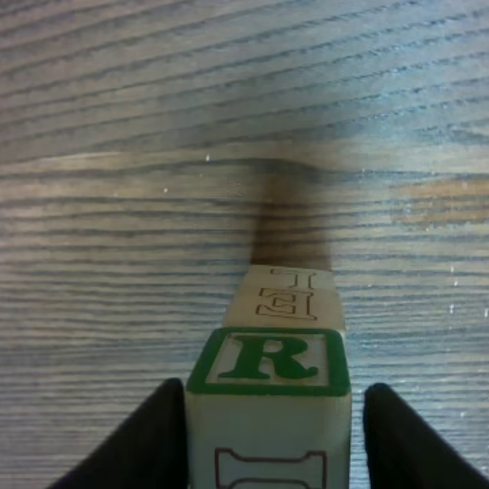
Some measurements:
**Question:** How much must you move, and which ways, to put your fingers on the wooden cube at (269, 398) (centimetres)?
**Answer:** left 0.3, then up 1.4, then back 1.2

